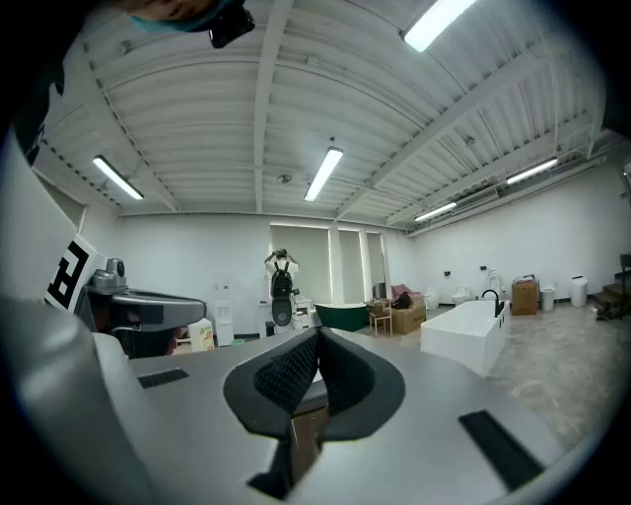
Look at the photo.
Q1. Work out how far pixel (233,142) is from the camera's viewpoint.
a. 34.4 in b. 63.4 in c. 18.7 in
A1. b

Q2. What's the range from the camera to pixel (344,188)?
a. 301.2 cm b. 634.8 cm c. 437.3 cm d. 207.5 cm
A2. a

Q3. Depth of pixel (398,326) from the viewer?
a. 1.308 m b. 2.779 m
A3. b

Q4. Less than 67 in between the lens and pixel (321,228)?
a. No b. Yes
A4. a

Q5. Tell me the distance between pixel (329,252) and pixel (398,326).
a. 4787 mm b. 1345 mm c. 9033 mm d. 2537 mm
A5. d

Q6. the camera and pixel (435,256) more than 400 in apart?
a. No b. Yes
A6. a

